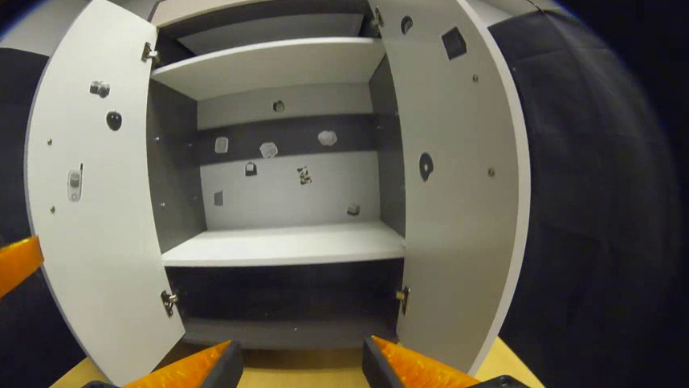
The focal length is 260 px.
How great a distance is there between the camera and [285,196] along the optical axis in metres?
0.685

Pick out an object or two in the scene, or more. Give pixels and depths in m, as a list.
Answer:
- white shoe cabinet (280,243): 0.512 m

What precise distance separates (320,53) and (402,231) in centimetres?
44.1

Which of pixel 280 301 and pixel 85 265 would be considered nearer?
pixel 85 265

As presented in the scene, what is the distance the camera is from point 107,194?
0.844ft

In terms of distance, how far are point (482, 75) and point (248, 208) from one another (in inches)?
25.62

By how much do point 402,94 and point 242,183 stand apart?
1.624ft

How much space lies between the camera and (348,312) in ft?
1.738

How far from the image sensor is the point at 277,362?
1.513ft

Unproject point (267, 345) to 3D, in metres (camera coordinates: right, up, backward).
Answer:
(-0.139, -0.326, -0.395)

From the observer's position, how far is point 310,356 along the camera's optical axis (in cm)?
49.5

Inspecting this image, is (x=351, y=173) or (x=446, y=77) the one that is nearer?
(x=446, y=77)

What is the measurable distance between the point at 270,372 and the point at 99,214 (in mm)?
502

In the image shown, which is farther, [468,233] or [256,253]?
[256,253]

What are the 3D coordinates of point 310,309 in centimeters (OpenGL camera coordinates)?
(-7.3, -30.5, -54.0)

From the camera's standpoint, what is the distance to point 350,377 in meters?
0.420

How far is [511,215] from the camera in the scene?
176 mm

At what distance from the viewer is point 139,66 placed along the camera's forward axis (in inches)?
12.38
